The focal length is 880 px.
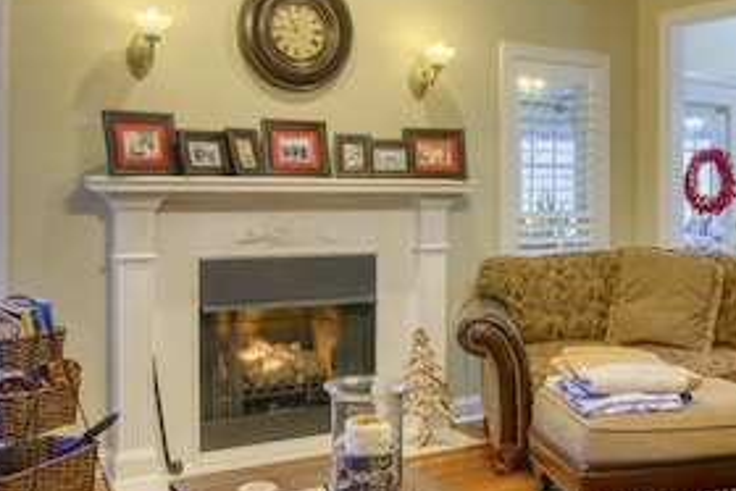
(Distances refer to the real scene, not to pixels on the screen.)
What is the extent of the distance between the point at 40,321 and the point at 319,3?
1961 millimetres

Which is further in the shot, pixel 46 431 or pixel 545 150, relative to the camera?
pixel 545 150

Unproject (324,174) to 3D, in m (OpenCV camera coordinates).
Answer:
(-0.20, -0.36, 4.41)

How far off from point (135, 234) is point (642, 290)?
97.1 inches

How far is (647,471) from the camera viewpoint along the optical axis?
3.18 metres

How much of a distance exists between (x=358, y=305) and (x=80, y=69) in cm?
172

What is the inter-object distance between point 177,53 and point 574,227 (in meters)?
2.53

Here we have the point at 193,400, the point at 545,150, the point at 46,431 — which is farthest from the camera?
the point at 545,150

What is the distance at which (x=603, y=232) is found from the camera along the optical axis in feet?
17.6

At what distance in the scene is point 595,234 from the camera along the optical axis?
17.5ft

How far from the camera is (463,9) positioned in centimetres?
482

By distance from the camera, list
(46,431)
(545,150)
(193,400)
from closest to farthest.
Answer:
(46,431) < (193,400) < (545,150)

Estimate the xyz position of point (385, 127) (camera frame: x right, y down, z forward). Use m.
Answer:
(0.10, -0.63, 4.64)

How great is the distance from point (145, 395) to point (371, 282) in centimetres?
121

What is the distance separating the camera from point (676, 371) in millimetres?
3370

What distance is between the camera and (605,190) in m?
5.34

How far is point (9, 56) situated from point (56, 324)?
1135 mm

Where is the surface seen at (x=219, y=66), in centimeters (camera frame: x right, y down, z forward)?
(-68, -84, 423)

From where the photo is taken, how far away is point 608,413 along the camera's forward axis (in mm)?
3220

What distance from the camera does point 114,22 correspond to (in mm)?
4007

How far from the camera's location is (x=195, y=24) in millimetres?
4167

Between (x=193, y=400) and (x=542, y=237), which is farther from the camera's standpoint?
(x=542, y=237)

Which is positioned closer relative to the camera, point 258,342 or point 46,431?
point 46,431
